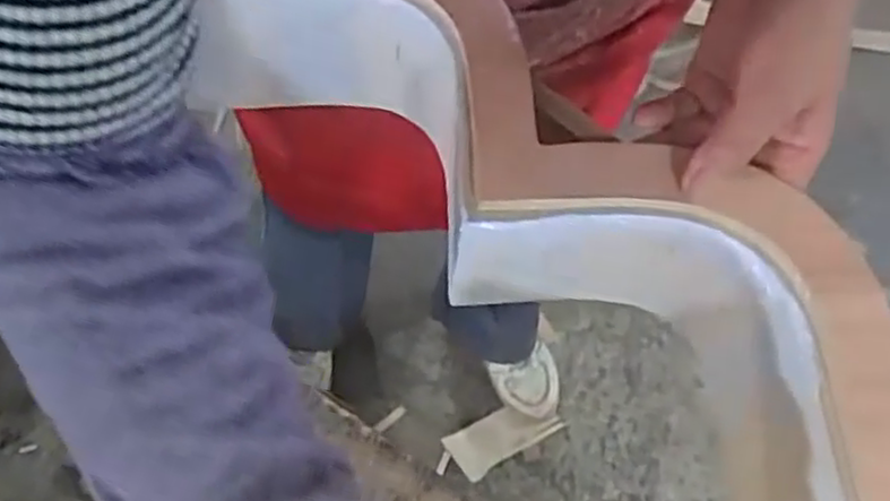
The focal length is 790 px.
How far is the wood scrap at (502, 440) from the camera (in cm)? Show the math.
Opposite edges: (464, 473), (556, 414)
True size ≈ 16.7 cm
Size in pixels = √((556 - 464)² + (473 - 414)²) = 109 px
Depth = focal length · true size / size in pixels = 790 · 16.7 / 109 = 121.0 cm
